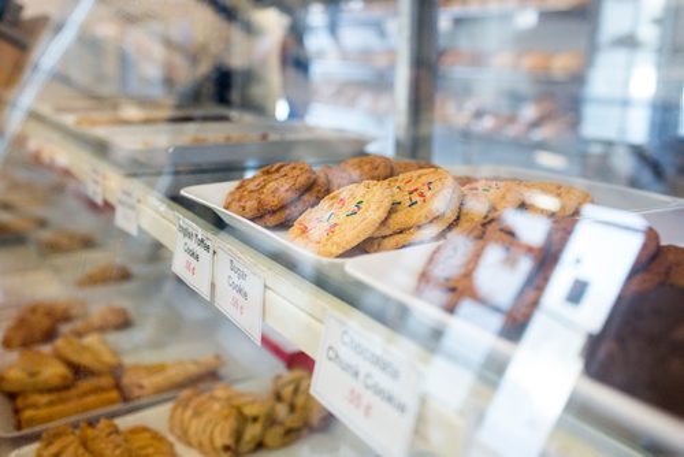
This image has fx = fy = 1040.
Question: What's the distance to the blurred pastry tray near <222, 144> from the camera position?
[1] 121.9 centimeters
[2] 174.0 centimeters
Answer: [1]

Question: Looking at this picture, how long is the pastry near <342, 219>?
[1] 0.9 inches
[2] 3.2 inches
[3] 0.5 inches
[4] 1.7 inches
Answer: [2]

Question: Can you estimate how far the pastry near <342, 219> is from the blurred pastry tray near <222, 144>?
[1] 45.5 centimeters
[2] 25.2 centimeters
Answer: [1]

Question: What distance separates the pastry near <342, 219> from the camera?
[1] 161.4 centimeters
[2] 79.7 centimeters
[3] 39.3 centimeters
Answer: [2]

